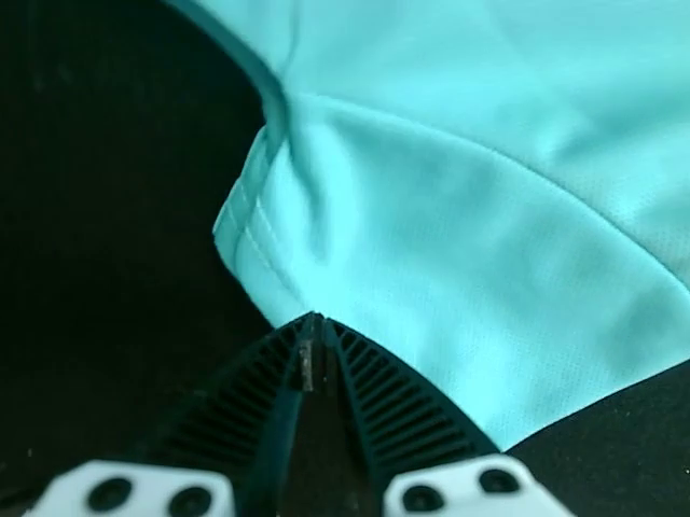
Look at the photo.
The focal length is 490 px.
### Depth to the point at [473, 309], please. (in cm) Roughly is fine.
16 cm

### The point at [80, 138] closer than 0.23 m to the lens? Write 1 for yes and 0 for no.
1

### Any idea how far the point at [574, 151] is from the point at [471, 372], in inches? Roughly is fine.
3 in

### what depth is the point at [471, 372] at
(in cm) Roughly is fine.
16 cm

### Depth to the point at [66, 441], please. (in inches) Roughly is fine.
7 in

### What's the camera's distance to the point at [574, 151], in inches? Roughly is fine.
6 in

